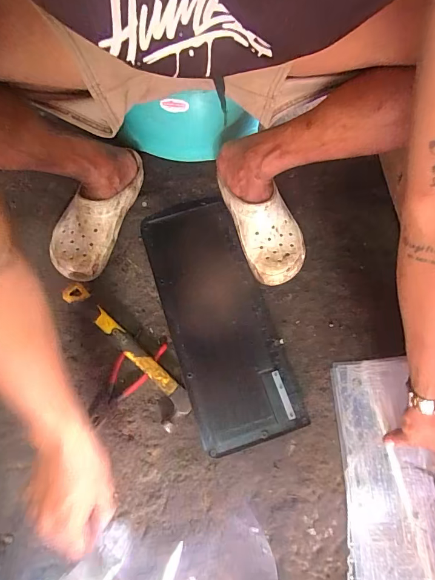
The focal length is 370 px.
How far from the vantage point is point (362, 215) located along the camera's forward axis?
695 mm

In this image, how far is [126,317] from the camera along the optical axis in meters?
0.629

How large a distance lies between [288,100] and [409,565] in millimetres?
660

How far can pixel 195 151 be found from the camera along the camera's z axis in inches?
27.48

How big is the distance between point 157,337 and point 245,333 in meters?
0.150

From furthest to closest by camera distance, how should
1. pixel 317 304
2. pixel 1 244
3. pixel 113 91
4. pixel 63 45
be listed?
pixel 317 304 > pixel 113 91 > pixel 63 45 > pixel 1 244

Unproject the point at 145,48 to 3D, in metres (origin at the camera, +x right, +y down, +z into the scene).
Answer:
(-0.061, -0.207, 0.313)

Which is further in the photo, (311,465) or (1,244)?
(311,465)

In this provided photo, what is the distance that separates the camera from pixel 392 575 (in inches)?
19.58

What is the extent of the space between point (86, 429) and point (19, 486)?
0.843ft

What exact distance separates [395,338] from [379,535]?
289mm

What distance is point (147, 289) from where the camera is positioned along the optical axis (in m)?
0.647

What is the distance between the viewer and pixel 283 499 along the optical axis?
0.538 metres

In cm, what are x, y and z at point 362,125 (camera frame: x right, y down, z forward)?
(16.9, -19.3, 42.6)

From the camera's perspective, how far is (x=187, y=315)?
62.3cm

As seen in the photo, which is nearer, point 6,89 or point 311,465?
point 6,89

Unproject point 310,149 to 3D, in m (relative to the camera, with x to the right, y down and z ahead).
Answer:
(0.129, -0.195, 0.509)

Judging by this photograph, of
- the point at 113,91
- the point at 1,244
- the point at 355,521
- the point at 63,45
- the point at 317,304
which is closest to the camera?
the point at 1,244

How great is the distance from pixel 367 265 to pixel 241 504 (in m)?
0.447

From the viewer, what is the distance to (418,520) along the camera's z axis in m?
0.509

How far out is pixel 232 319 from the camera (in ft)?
2.050

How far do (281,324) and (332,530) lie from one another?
30.7 cm

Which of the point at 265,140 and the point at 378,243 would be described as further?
the point at 378,243
